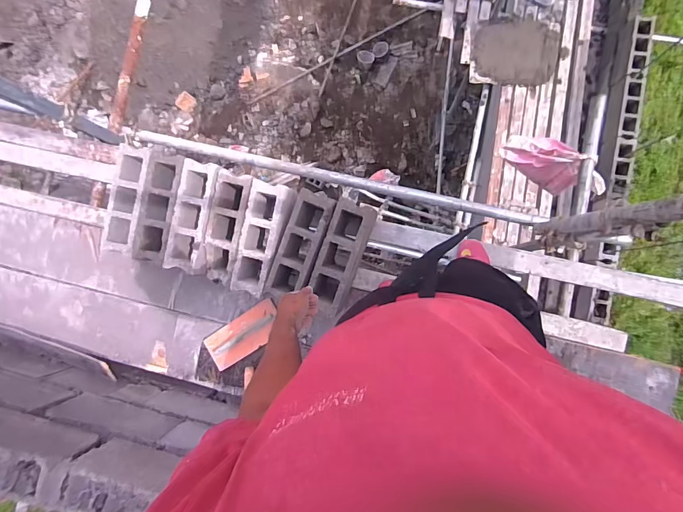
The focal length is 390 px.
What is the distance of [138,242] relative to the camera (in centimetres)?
145.4

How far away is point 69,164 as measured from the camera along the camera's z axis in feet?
5.493

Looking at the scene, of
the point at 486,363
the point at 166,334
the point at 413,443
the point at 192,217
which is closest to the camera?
the point at 413,443

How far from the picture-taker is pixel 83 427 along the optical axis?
51.22 inches

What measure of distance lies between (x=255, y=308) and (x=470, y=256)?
2.906ft

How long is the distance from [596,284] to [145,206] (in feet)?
5.632

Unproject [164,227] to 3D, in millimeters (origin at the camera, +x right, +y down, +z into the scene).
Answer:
(-672, -107, 1471)

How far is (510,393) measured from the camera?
0.882ft

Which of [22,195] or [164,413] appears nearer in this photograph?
[164,413]

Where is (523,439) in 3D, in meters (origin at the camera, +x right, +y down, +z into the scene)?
(0.108, 0.109, 0.231)

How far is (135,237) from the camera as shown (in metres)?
1.455

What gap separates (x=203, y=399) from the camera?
1.722 metres

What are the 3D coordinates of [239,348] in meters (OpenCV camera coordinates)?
(-0.428, 0.388, 1.626)

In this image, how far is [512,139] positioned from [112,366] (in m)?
2.026

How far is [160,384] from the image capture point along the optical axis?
1786mm

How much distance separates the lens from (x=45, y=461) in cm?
110.8

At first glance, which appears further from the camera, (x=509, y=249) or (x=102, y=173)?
(x=102, y=173)

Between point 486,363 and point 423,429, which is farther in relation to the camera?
point 486,363

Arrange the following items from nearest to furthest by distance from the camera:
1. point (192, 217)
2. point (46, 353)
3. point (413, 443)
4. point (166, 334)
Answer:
point (413, 443)
point (192, 217)
point (166, 334)
point (46, 353)

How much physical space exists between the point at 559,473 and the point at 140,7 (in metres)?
2.261

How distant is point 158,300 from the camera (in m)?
1.685

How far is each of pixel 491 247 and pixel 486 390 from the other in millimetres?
1299

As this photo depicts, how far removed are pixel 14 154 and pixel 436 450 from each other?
2382 mm
